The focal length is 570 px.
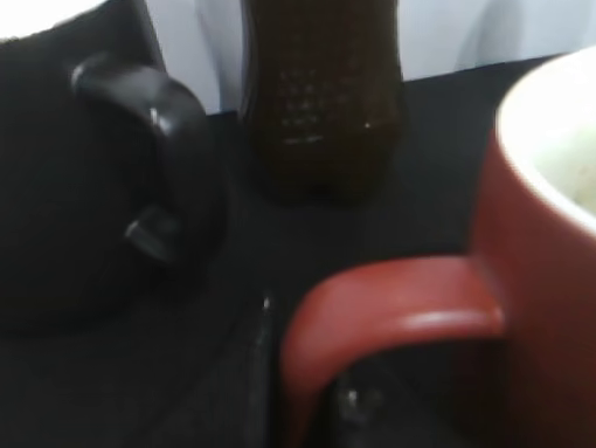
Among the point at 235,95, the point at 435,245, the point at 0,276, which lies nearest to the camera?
the point at 0,276

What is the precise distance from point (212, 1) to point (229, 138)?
5.8 cm

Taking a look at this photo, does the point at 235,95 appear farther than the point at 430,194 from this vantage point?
Yes

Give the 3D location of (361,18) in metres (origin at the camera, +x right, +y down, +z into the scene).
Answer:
(0.019, -0.062, 0.171)

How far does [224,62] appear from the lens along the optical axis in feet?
0.840

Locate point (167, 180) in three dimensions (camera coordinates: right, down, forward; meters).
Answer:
(-0.030, -0.010, 0.131)

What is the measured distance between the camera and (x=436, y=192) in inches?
8.32

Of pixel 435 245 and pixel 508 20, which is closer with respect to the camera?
pixel 435 245

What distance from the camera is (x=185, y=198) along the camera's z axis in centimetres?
13.3

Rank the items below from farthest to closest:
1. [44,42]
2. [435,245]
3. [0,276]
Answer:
[435,245] → [0,276] → [44,42]

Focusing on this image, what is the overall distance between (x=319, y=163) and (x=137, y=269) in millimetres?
69

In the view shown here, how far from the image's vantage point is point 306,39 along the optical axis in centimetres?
17.0

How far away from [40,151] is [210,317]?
66mm

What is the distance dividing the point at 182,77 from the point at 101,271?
12.3 cm

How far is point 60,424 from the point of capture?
14.6cm

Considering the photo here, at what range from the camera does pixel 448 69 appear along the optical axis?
289 millimetres

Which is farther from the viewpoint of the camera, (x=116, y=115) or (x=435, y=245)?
(x=435, y=245)

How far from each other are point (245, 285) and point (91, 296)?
45mm

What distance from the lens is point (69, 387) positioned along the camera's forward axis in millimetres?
153

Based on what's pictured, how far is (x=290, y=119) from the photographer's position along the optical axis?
18.6 centimetres

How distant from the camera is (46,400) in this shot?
0.151 meters

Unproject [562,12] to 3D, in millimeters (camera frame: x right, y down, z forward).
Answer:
(131, -105, 284)

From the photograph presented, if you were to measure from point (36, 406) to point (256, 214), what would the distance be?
0.090 m
